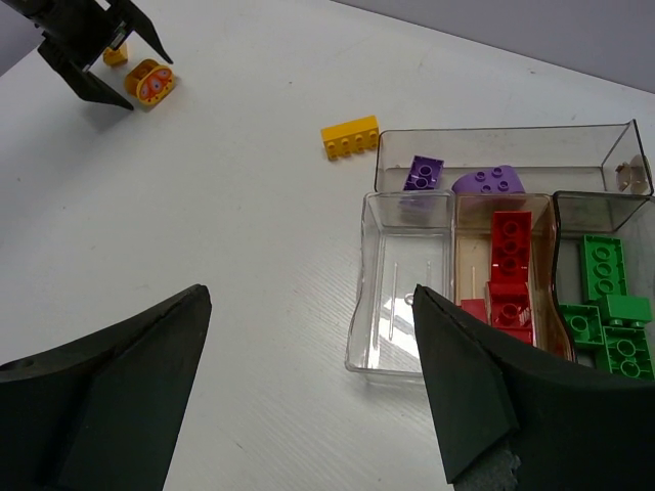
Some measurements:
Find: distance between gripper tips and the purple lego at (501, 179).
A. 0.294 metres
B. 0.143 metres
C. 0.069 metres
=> A
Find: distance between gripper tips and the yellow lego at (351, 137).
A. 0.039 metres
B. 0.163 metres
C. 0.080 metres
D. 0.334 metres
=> D
